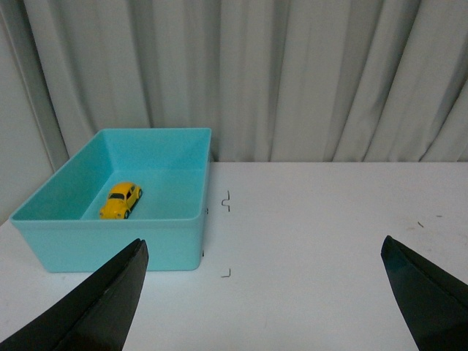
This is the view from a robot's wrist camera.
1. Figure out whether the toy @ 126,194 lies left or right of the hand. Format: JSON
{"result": "left"}
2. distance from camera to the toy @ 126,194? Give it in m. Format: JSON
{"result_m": 0.497}
